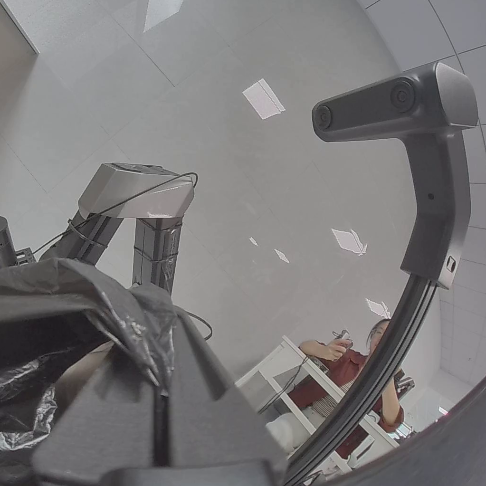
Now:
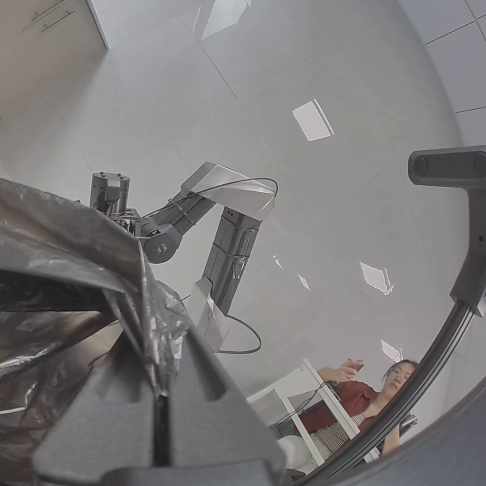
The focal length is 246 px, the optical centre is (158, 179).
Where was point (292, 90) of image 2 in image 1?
[231, 69]
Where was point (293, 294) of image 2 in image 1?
[263, 272]
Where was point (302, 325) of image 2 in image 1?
[279, 301]
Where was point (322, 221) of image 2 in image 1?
[280, 196]
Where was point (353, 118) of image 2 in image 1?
[298, 89]
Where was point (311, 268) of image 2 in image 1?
[278, 244]
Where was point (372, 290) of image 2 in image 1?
[346, 253]
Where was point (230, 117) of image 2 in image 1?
[170, 105]
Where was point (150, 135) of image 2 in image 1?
[91, 135]
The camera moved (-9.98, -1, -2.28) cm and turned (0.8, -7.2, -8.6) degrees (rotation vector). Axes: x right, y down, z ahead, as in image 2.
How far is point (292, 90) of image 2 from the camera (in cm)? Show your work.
In image 1: (231, 69)
Lens distortion: too large to triangulate
Depth ~ 115.9 cm
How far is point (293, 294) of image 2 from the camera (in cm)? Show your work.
In image 1: (263, 272)
Lens distortion: too large to triangulate
Depth ~ 120.3 cm
